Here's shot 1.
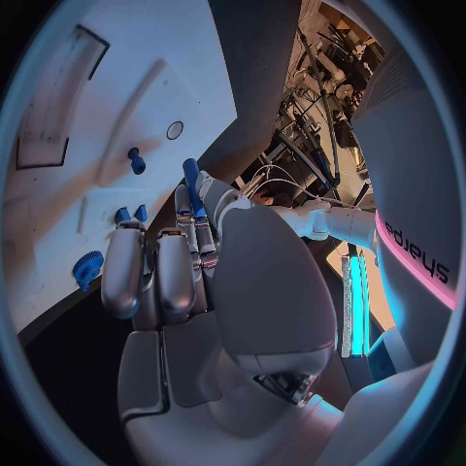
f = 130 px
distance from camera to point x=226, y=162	36.4cm
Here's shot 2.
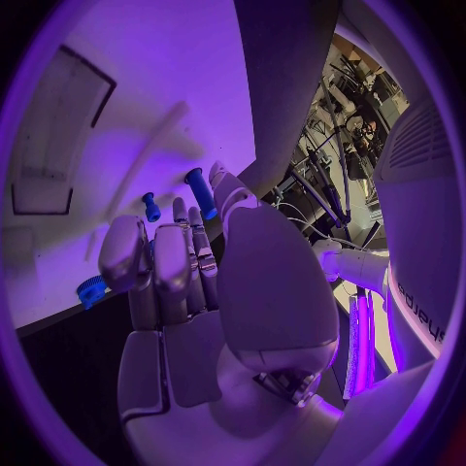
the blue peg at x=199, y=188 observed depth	12.5cm
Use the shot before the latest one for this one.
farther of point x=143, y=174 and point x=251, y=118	point x=251, y=118
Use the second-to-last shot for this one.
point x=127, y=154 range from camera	10.0cm
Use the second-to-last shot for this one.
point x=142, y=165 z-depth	10.4cm
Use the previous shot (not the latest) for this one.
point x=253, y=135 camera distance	33.4cm
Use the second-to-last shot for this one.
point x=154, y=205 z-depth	23.1cm
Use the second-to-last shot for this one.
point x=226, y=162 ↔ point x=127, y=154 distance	29.9cm
